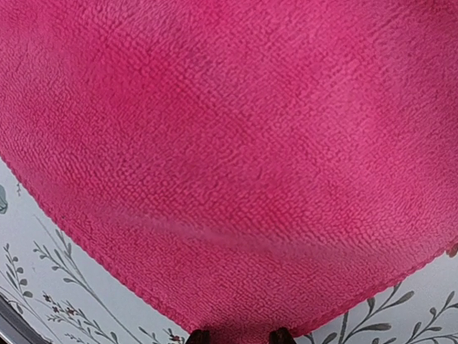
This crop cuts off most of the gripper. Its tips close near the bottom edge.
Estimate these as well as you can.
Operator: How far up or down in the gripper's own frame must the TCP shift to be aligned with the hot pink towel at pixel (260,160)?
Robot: Move 2.6 inches up.
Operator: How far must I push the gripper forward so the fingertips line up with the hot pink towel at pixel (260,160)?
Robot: 0.2 inches from the fingertips.
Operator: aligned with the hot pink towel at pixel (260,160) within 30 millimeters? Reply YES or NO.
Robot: NO.
